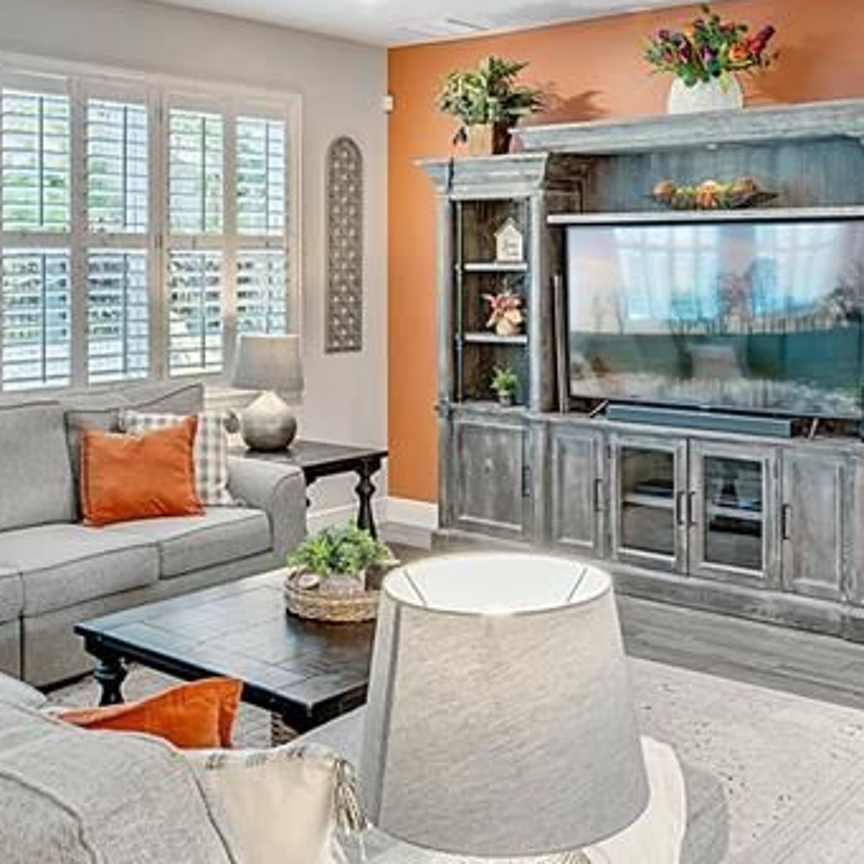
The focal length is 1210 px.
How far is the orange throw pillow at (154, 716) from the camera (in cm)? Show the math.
Edges: (56, 712), (238, 712)
True size ≈ 29.2 cm
Size in the image = 238 - 56 = 182 px
Distance from the camera = focal length · true size / size in the image = 1210 · 29.2 / 182 = 194.1 cm
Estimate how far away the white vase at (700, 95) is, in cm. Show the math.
Edges: (665, 98), (744, 92)
True size ≈ 36.2 cm
Size in the image = √((744 - 665)² + (98 - 92)²) = 79 px
Distance from the camera = focal length · true size / size in the image = 1210 · 36.2 / 79 = 554.5 cm
